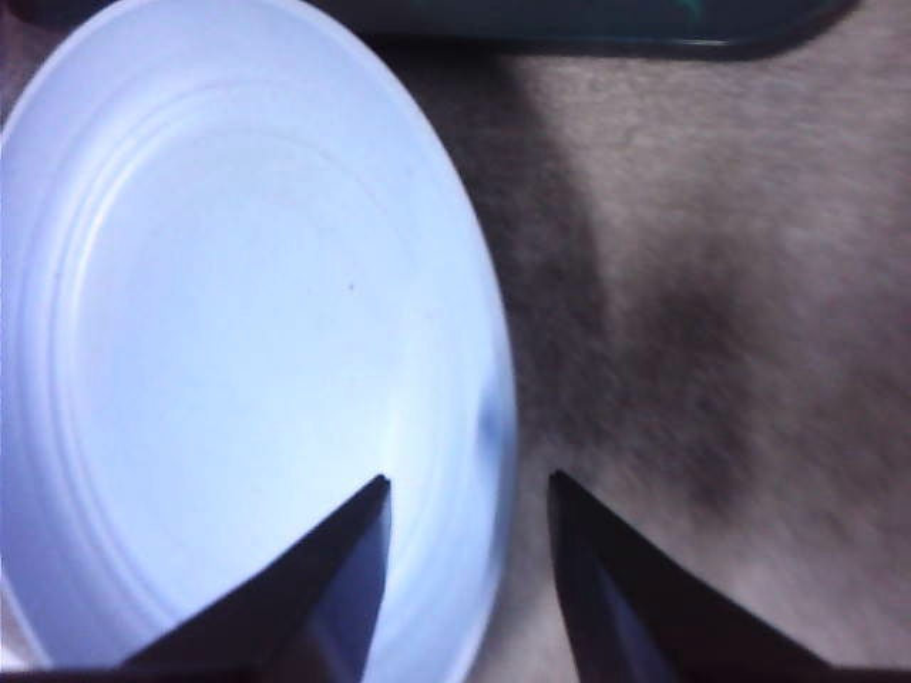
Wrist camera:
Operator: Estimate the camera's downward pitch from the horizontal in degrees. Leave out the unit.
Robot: 60
